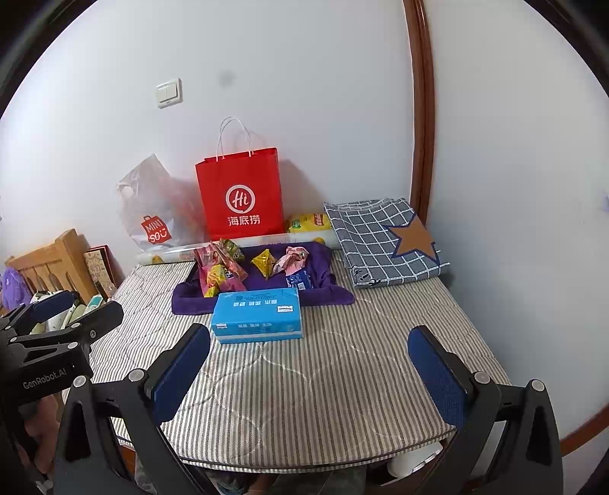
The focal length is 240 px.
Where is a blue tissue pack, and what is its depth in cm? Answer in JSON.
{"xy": [267, 315], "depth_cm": 37.5}
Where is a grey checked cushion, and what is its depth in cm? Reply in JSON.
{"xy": [360, 224], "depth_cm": 65.3}
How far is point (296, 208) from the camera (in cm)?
76.4
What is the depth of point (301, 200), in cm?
75.1
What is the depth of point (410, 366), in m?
0.332
